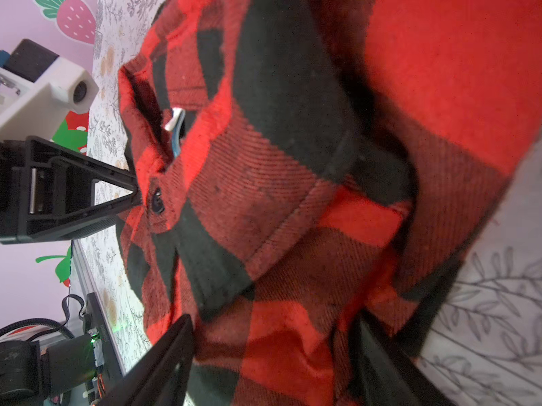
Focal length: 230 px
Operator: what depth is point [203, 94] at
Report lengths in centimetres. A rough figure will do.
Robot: 8 cm
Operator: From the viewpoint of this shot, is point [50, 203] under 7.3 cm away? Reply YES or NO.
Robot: NO
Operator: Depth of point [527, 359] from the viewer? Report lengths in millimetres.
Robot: 67 mm
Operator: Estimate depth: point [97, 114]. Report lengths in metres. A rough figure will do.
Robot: 0.40 m
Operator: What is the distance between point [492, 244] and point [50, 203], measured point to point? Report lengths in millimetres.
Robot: 218 mm
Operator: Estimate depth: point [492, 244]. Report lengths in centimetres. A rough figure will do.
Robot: 7 cm
